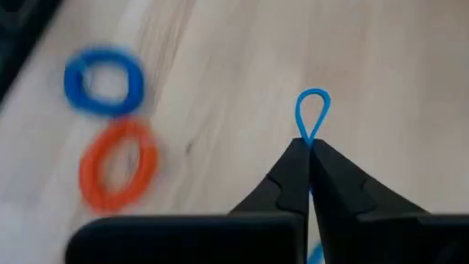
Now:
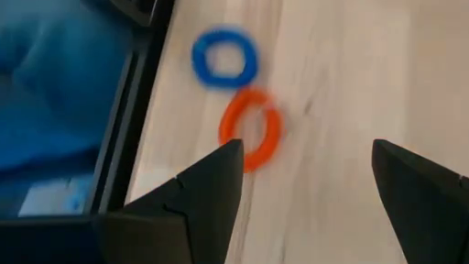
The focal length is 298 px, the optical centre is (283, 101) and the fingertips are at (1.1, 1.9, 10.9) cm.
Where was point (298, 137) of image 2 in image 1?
[173, 180]
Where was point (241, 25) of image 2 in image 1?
[132, 47]
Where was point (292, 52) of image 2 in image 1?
[183, 88]
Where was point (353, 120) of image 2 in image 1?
[233, 167]
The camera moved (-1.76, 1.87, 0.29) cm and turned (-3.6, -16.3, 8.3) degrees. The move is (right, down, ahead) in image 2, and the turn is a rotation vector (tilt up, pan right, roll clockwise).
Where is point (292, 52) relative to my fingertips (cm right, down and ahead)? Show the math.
Same point in image 1: (183, 88)
Lens distortion: small
Corrected for the turn = (183, 88) rotated by (3.6, 16.3, -8.3) degrees = (269, 78)
Shift in y = 78 − 52 = 26 px
Pixels from centre = 78 − 101 = -23 px
Depth = (focal length × move down − pixels from centre × move ahead) / shift = (298 × 1.87 − (-23) × 0.29) / 26 = (557.26 − (-6.67)) / 26 = 563.93 / 26 = 21.7 cm
Right of the camera = (x − centre x) × depth / focal length = (292 − 283) × 21.7 / 298 = 0.7 cm
Down from the camera = (y − centre y) × depth / focal length = (52 − 101) × 21.7 / 298 = -3.6 cm
Offset = (right, down, depth) − fingertips = (0.7, -3.6, 21.7) − (1.1, 1.9, 10.9) = (-0.4, -5.5, 10.8) cm
Between the fingers? no
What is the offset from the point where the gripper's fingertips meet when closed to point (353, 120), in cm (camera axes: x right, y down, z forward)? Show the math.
Same point in image 1: (233, 167)
Lens distortion: small
Corrected for the turn = (233, 167) rotated by (3.6, 16.3, -8.3) degrees = (327, 148)
Shift in y = 148 − 120 = 28 px
Pixels from centre = 148 − 101 = 47 px
Depth = (focal length × move down − pixels from centre × move ahead) / shift = (298 × 1.87 − 47 × 0.29) / 28 = (557.26 − 13.63) / 28 = 543.63 / 28 = 19.4 cm
Right of the camera = (x − centre x) × depth / focal length = (353 − 283) × 19.4 / 298 = 4.6 cm
Down from the camera = (y − centre y) × depth / focal length = (120 − 101) × 19.4 / 298 = 1.2 cm
Offset = (right, down, depth) − fingertips = (4.6, 1.2, 19.4) − (1.1, 1.9, 10.9) = (3.5, -0.7, 8.5) cm
Between the fingers? no
